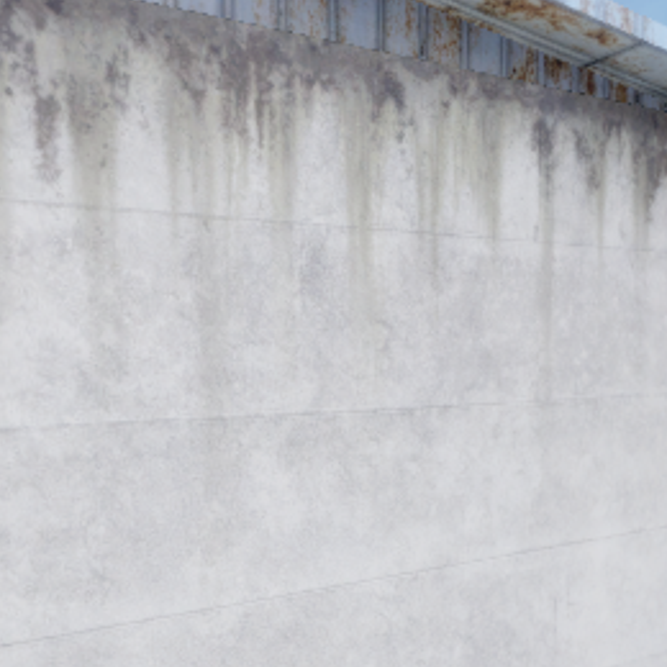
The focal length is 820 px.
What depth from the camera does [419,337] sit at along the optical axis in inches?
276

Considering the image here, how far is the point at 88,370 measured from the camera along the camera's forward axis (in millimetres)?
5173

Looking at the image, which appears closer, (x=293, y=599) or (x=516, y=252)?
(x=293, y=599)

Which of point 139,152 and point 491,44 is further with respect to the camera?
point 491,44

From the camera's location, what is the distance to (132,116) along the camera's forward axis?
5.52m

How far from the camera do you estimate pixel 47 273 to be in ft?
16.6

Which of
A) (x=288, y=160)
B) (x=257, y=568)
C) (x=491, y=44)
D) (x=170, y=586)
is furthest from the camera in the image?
(x=491, y=44)

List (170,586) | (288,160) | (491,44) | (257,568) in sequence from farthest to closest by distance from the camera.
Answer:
(491,44) > (288,160) > (257,568) > (170,586)

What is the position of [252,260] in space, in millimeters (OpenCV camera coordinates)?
(-613, -482, 6034)

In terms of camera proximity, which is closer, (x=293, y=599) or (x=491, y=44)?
(x=293, y=599)

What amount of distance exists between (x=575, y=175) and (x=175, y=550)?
5.08 metres

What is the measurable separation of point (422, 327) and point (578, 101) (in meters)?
2.72

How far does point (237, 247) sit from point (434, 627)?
11.8 feet

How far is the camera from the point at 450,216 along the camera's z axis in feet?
23.9

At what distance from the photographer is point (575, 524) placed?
26.7 ft

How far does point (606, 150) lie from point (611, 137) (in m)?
0.14

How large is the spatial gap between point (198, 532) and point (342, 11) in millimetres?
3950

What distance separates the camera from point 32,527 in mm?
4836

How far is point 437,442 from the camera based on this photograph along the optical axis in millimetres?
7067

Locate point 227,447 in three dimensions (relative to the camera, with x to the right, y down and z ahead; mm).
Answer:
(-773, 827, 5786)

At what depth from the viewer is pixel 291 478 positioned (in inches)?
241

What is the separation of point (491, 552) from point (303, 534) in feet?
6.81

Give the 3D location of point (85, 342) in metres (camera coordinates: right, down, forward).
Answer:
(-1.61, 0.06, 5.18)
